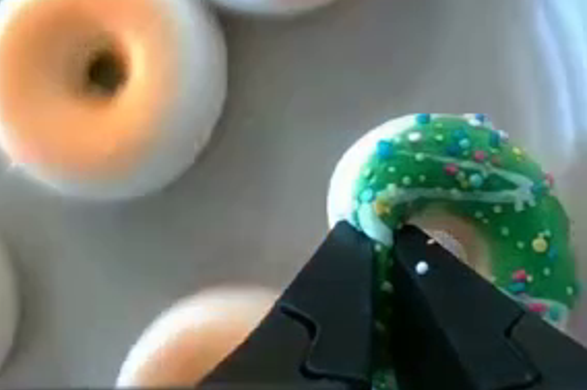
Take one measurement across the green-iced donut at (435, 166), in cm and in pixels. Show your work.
Real size ≈ 3.9 cm
Edges: (328, 203), (569, 226)
Apparent size = √((569 - 328)² + (226 - 203)²) = 242 px
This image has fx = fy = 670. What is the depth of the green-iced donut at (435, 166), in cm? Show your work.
Depth = focal length × real size / apparent size = 670 × 3.9 / 242 = 10.8 cm
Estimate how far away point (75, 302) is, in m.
0.140
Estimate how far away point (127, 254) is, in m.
0.140
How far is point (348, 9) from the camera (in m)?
0.134
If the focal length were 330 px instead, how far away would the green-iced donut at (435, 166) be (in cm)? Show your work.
Depth = focal length × real size / apparent size = 330 × 3.9 / 242 = 5.3 cm
